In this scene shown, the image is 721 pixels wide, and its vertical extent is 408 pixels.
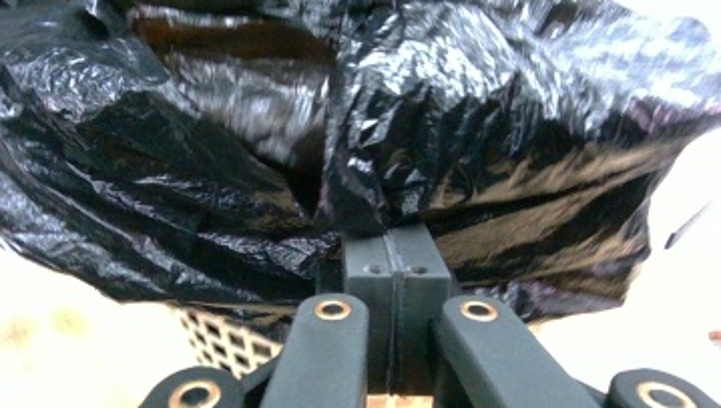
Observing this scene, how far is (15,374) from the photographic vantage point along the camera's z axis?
0.319 m

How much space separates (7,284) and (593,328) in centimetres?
55.4

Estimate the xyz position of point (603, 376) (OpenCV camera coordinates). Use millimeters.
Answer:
(193, 138, 352)

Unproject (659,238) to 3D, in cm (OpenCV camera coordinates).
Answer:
(111.1, 12.8, 166.5)

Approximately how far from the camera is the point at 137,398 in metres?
0.308

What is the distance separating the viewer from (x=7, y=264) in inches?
16.92

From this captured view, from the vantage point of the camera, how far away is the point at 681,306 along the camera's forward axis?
0.435 meters

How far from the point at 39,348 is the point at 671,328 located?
55.1 centimetres

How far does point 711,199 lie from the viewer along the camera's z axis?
1.896m

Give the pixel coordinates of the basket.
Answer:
[219, 340]

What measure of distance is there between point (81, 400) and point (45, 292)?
148mm

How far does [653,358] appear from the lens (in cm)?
37.3

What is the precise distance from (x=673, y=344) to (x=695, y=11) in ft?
4.876

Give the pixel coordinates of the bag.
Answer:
(219, 155)

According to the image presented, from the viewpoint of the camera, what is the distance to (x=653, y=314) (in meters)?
0.421

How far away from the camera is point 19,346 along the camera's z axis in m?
0.341
